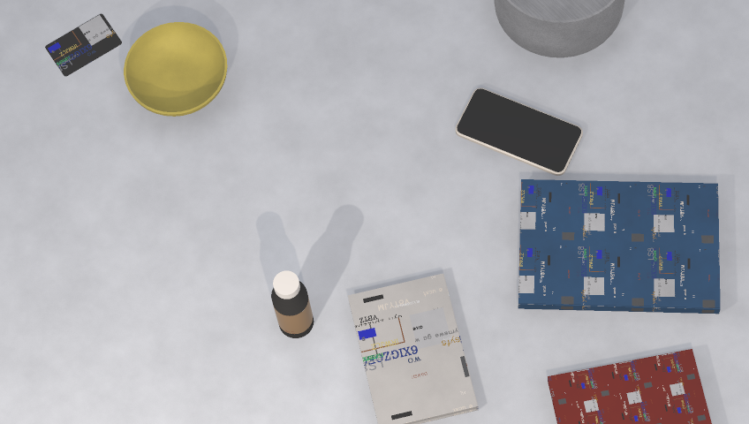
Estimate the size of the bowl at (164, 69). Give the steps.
True size ≈ 12.9 cm
Edge pixels: (124, 69), (226, 69)
Size in pixels = 226 − 124 = 102 px
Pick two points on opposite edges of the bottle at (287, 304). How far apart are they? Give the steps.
True size ≈ 4.1 cm
Edge pixels: (274, 308), (308, 300)
Size in pixels = √((308 − 274)² + (308 − 300)²) = 35 px
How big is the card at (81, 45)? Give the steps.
True size ≈ 8.4 cm
Edge pixels: (55, 61), (111, 28)
Size in pixels = √((111 − 55)² + (61 − 28)²) = 65 px
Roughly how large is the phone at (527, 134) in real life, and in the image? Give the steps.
True size ≈ 14.7 cm
Edge pixels: (464, 109), (573, 153)
Size in pixels = √((573 − 464)² + (153 − 109)²) = 118 px
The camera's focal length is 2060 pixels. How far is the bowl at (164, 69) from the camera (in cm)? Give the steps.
Distance = focal length × true size / size in pixels = 2060 × 12.9 / 102 = 260.5 cm
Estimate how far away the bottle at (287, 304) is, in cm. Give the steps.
Distance = focal length × true size / size in pixels = 2060 × 4.1 / 35 = 241.3 cm
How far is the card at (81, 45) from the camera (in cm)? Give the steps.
Distance = focal length × true size / size in pixels = 2060 × 8.4 / 65 = 266.2 cm
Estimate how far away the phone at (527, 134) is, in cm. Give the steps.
Distance = focal length × true size / size in pixels = 2060 × 14.7 / 118 = 256.6 cm
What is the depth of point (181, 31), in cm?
261.4
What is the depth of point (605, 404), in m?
2.391
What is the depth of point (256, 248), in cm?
251.3
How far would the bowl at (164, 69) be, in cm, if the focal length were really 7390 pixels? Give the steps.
Distance = focal length × true size / size in pixels = 7390 × 12.9 / 102 = 934.6 cm
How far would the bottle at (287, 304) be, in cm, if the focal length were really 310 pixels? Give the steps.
Distance = focal length × true size / size in pixels = 310 × 4.1 / 35 = 36.3 cm
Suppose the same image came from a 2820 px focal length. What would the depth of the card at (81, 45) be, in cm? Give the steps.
Distance = focal length × true size / size in pixels = 2820 × 8.4 / 65 = 364.4 cm
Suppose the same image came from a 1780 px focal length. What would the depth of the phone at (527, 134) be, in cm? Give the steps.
Distance = focal length × true size / size in pixels = 1780 × 14.7 / 118 = 221.7 cm
